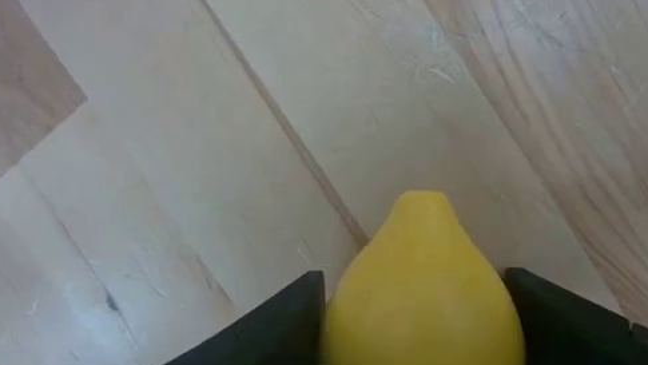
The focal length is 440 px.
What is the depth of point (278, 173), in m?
0.113
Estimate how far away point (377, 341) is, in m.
0.078
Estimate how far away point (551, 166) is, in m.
0.103
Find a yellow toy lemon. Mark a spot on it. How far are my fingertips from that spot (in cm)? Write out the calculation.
Where the fingertips would meet: at (417, 285), depth ≈ 10.9 cm
Yellow toy lemon: at (421, 364), depth ≈ 7.6 cm
Forward = object depth - fingertip depth = 7.6 - 10.9 = -3.3 cm
Right of the fingertips ≈ -0.2 cm
Down from the fingertips ≈ 0.8 cm
Distance = √(forward² + right² + down²) = √((-3.3)² + (-0.2)² + 0.8²) = 3.4 cm
